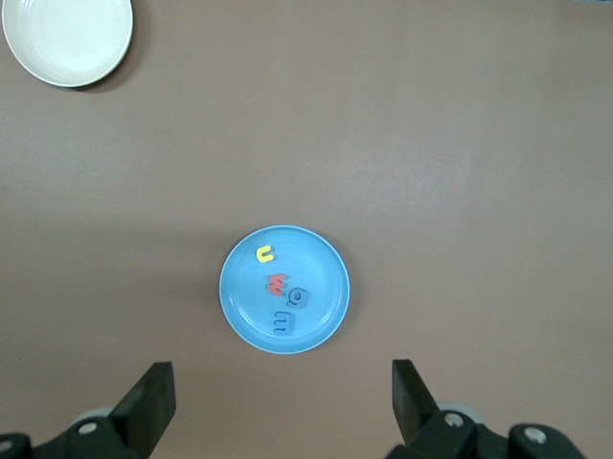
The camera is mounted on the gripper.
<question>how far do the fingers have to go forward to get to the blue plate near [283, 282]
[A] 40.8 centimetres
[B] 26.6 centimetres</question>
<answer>A</answer>
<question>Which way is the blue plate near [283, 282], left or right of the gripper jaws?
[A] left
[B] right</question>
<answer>A</answer>
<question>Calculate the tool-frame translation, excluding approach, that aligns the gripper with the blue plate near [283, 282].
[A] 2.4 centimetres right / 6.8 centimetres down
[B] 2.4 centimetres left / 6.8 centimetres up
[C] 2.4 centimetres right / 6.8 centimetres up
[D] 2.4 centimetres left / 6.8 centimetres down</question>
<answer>D</answer>
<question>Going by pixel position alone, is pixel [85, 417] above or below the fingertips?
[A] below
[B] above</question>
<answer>A</answer>
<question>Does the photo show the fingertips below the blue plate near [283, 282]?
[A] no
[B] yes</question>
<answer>B</answer>
